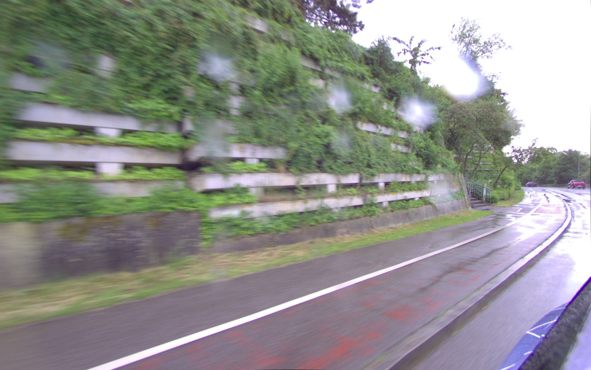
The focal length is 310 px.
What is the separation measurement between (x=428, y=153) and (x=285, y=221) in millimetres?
8910

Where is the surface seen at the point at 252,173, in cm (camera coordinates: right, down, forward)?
(-78, -15, 619)

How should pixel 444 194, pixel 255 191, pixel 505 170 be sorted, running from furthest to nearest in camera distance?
1. pixel 505 170
2. pixel 444 194
3. pixel 255 191

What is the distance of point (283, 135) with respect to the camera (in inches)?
272

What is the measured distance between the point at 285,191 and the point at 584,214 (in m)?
16.5

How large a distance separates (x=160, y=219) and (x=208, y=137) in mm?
1727

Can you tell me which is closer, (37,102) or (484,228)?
(37,102)

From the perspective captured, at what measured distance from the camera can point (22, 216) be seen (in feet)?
12.6

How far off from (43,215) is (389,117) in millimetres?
10344

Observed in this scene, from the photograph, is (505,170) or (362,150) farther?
(505,170)

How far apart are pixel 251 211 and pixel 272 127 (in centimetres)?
189

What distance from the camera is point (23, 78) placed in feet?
16.0

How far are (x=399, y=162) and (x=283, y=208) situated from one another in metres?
5.68

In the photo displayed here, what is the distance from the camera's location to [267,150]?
661 centimetres

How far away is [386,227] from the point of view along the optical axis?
29.0 ft

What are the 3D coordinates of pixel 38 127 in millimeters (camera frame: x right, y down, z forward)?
(-3920, -801, 4739)

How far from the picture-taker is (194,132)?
585 cm

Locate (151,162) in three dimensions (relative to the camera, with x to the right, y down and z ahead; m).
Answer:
(-2.61, -0.34, 5.68)

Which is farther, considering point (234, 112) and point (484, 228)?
point (484, 228)

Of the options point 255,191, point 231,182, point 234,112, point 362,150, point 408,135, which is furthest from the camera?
point 408,135

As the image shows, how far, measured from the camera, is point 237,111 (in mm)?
6792

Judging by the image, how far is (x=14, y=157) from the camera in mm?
4402

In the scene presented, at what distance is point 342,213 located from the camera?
7.85m
